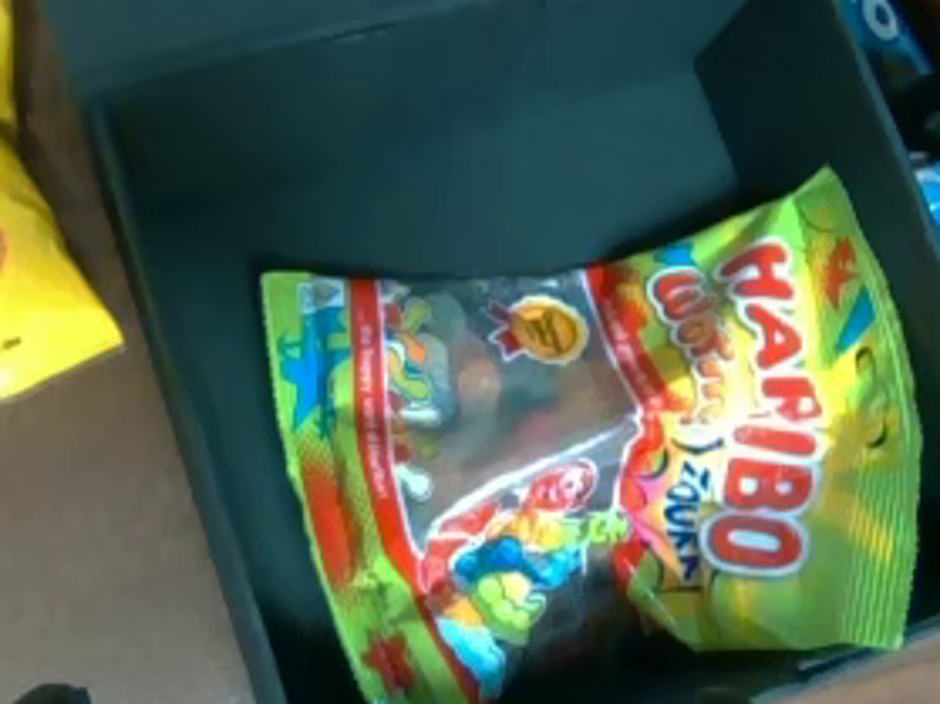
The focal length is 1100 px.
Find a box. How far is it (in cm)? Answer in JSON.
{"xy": [443, 5], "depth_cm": 26.4}
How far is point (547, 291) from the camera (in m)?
0.314
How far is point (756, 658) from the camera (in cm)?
26.4
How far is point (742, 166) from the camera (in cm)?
34.2
